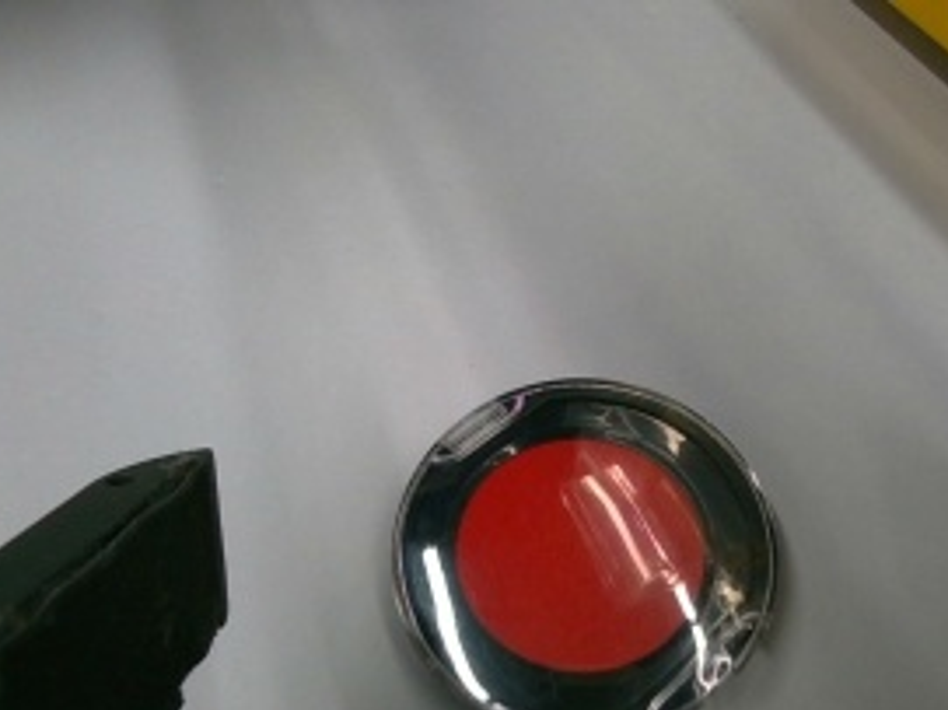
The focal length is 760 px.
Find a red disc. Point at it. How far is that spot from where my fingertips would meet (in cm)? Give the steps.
Where the fingertips would meet: pixel (576, 478), depth ≈ 11.2 cm
Red disc: pixel (582, 533), depth ≈ 12.5 cm
Ahead = object depth - fingertip depth = 12.5 - 11.2 = 1.3 cm
Right of the fingertips ≈ 0.2 cm
Down from the fingertips ≈ 1.0 cm
Total distance = √(ahead² + right² + down²) = √(1.3² + 0.2² + 1.0²) = 1.7 cm
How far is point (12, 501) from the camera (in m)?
0.14
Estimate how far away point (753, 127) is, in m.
0.18
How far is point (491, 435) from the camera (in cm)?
13.4
